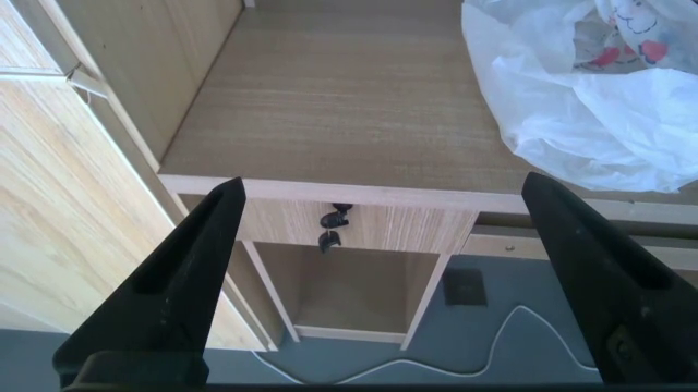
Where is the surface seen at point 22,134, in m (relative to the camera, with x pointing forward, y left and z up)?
(0.270, 0.252, 0.056)

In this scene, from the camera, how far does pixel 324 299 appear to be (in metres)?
0.791

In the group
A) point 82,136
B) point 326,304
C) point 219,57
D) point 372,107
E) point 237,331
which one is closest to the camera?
point 82,136

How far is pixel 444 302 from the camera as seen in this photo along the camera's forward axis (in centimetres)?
90.5

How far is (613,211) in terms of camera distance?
311 millimetres

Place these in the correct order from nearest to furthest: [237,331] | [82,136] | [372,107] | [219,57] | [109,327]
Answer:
[109,327] < [82,136] < [372,107] < [219,57] < [237,331]

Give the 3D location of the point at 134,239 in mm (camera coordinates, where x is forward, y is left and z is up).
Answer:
(392, 239, -36)

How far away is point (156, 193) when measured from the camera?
1.080 ft

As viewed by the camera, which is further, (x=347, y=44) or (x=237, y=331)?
(x=237, y=331)

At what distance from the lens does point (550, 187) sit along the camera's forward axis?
0.112 meters

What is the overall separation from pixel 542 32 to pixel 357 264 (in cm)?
58.2

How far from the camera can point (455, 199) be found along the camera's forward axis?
1.022ft

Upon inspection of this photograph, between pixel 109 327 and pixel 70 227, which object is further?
pixel 70 227

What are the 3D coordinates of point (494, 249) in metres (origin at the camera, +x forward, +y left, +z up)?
(0.413, -0.166, -0.050)

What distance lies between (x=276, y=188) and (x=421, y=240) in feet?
0.553

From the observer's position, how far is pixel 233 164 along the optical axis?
31.9cm

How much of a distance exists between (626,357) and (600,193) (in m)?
0.273

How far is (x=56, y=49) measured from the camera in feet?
0.721

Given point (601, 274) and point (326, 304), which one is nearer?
point (601, 274)

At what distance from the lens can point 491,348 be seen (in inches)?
33.09

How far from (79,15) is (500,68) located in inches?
12.12

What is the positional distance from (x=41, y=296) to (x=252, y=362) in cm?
42.5

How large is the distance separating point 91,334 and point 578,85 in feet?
1.005
